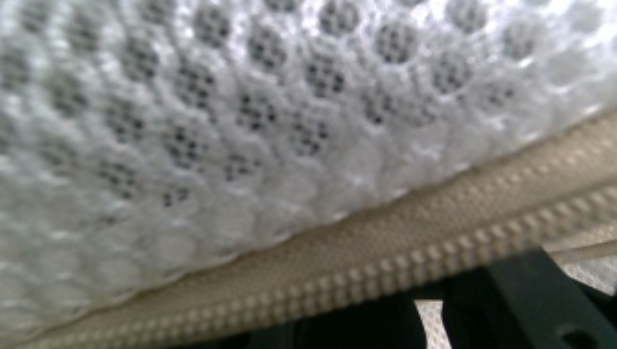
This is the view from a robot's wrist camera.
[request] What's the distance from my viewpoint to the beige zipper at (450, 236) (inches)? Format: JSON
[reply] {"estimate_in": 2.2}
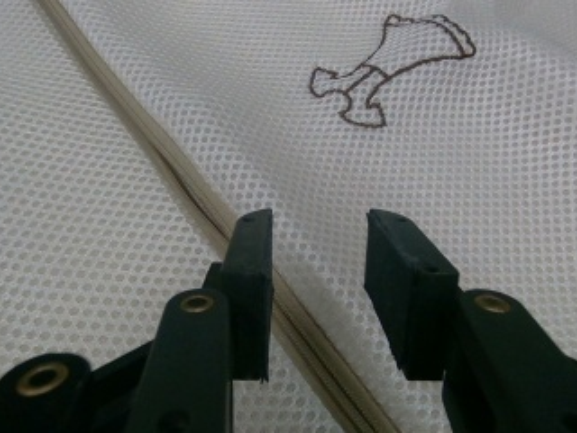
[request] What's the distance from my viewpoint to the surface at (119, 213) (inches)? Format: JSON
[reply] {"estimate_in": 5.8}
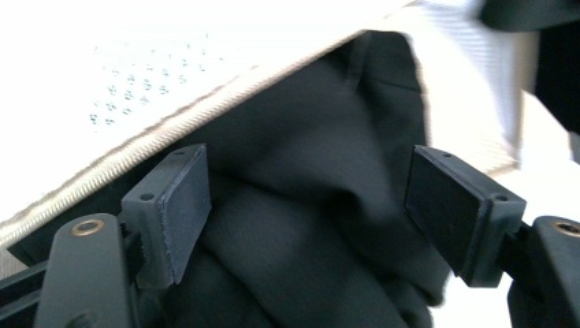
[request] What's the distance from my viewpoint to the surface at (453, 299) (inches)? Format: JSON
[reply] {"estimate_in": 8.3}
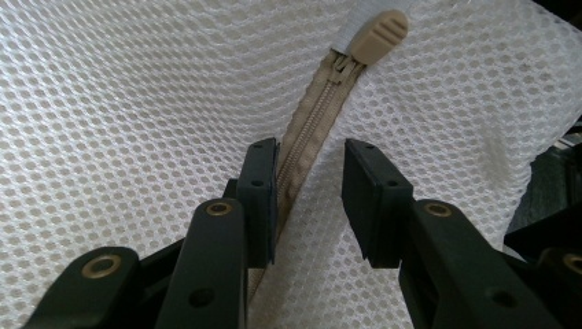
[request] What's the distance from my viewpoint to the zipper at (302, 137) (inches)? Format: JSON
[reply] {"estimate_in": 4.2}
